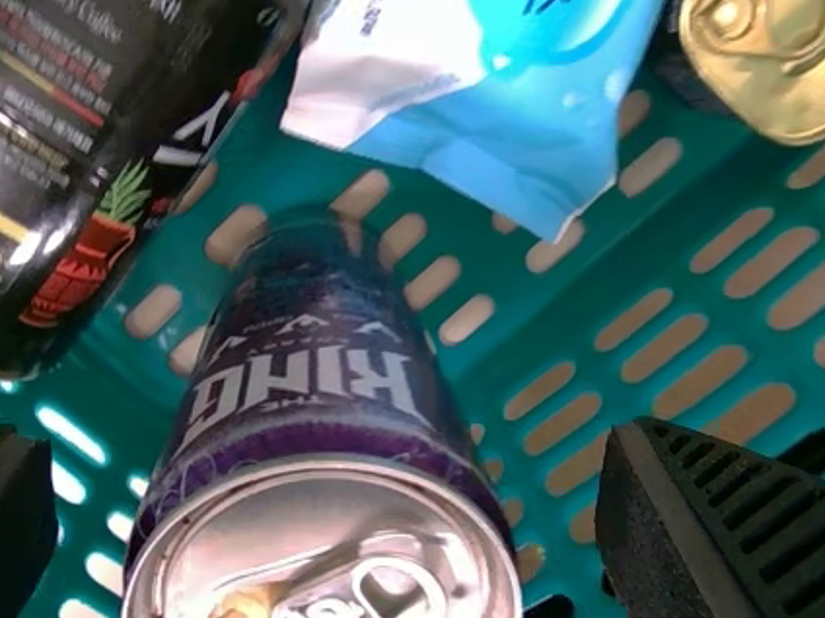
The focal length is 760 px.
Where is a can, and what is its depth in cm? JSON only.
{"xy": [323, 601], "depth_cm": 10.1}
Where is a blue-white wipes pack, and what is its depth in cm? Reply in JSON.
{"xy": [469, 57], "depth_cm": 16.7}
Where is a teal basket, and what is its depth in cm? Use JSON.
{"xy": [742, 296], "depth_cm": 19.4}
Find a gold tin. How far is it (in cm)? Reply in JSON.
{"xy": [802, 18], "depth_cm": 17.6}
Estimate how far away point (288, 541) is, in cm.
9.8
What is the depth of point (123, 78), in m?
0.152
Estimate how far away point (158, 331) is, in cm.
24.3
